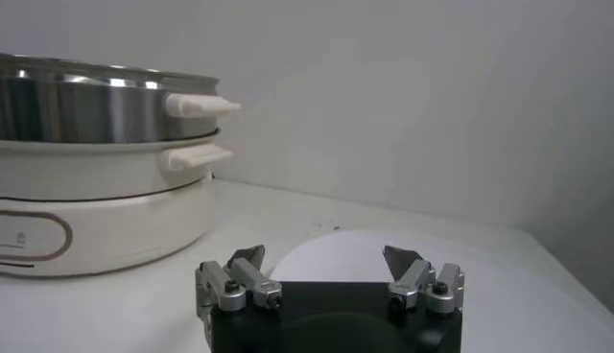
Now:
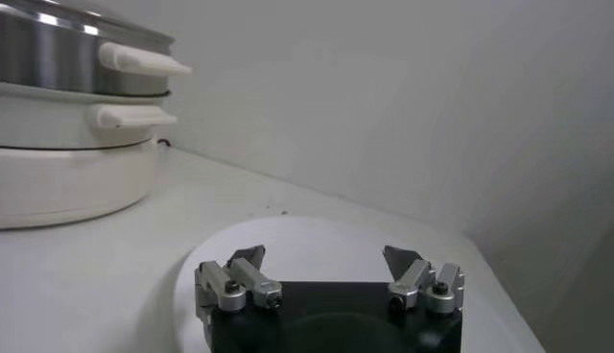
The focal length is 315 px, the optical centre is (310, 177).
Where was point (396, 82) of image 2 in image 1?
[428, 87]
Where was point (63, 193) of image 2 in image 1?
[143, 235]
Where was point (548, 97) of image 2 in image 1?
[591, 77]
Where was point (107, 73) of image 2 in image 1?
[168, 121]
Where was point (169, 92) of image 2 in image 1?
[218, 129]
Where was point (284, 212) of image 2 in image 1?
[336, 227]
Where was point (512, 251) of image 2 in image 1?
[577, 241]
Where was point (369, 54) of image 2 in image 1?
[397, 63]
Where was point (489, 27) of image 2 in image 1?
[517, 18]
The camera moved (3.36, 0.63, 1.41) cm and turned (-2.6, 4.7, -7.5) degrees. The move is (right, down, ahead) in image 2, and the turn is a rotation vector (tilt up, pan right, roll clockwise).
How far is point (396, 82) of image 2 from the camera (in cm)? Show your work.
In image 1: (428, 87)
Lens distortion: small
With the camera's turn undone = (428, 87) rotated by (2.6, -4.7, 7.5) degrees = (412, 89)
Disparity in x = 412 - 396 = 16 px
Pixels from centre = 412 - 310 = 102 px
Depth = (focal length * move right - pixels from centre * move ahead) / disparity = (315 * 3.36 - 102 * 1.41) / 16 = (1058.4 - 143.82) / 16 = 914.58 / 16 = 57.2 cm
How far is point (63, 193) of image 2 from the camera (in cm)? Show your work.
In image 1: (143, 235)
Lens distortion: small
With the camera's turn undone = (143, 235) rotated by (2.6, -4.7, 7.5) degrees = (104, 198)
Disparity in x = 104 - 63 = 41 px
Pixels from centre = 104 - 310 = -206 px
Depth = (focal length * move right - pixels from centre * move ahead) / disparity = (315 * 3.36 - (-206) * 1.41) / 41 = (1058.4 - (-290.46)) / 41 = 1348.86 / 41 = 32.9 cm
